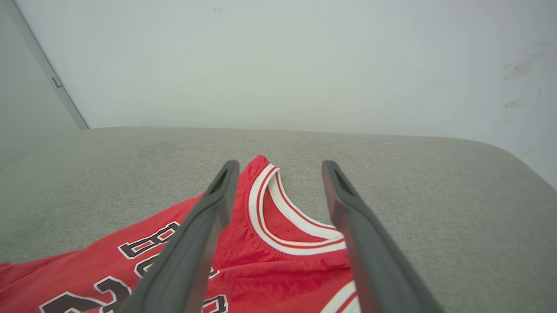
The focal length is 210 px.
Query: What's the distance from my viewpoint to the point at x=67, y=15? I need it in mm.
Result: Approximately 593mm
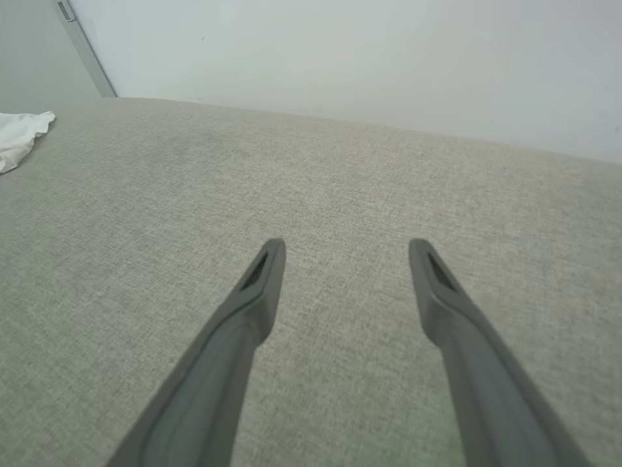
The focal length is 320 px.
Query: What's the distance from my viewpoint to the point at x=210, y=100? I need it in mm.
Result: Approximately 634mm
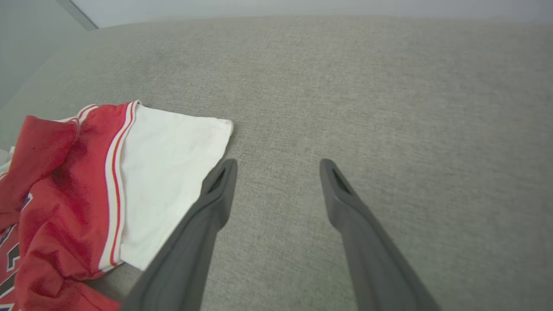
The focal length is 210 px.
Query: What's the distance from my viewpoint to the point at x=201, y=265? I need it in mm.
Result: Approximately 65mm
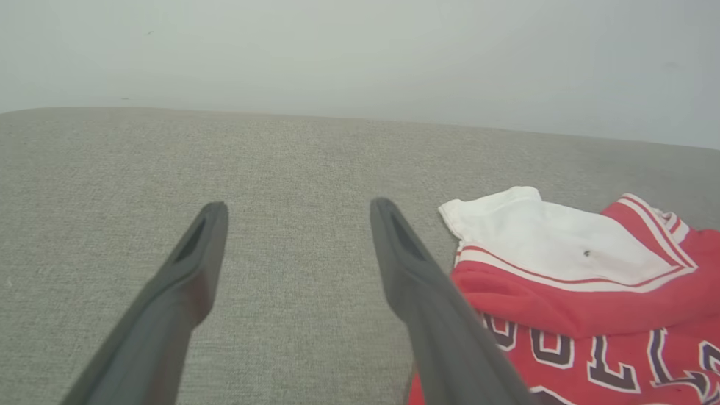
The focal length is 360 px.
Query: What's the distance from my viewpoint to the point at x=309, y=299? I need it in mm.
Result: Approximately 224mm
